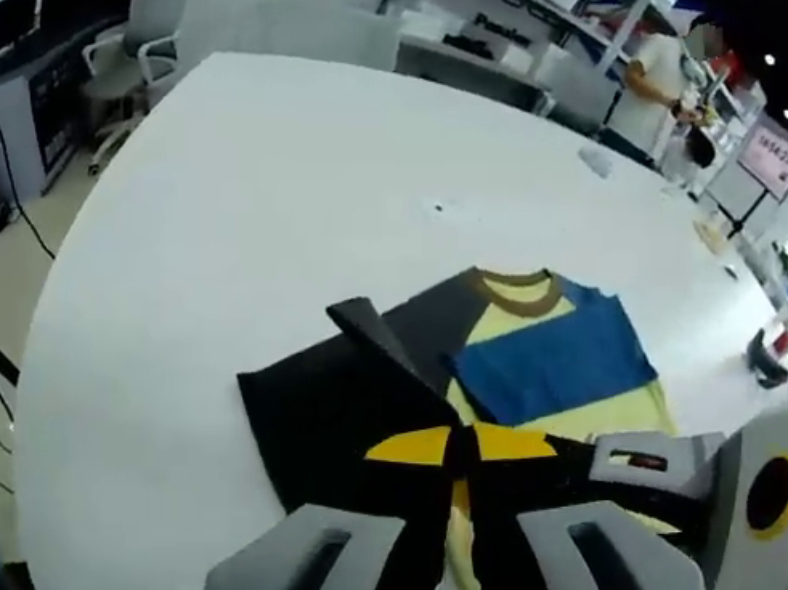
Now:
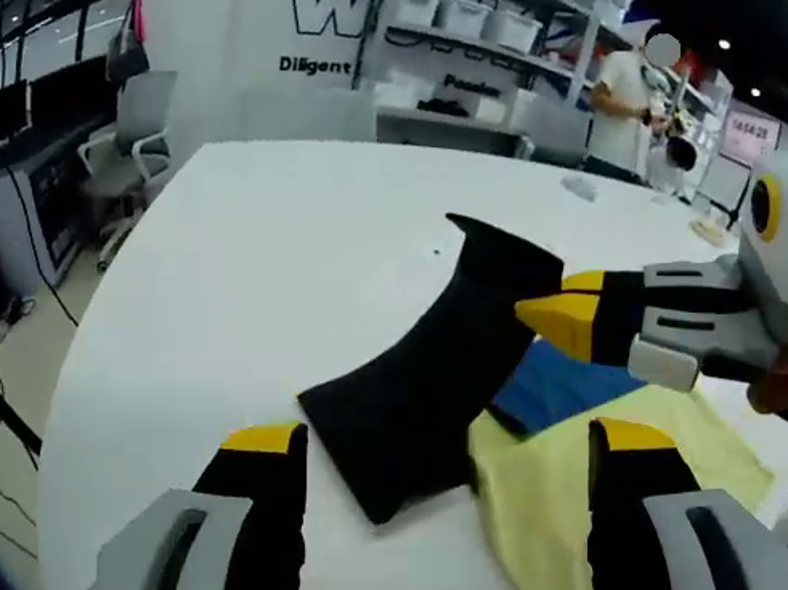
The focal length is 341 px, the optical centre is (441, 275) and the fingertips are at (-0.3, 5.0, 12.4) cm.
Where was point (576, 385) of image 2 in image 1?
[554, 383]
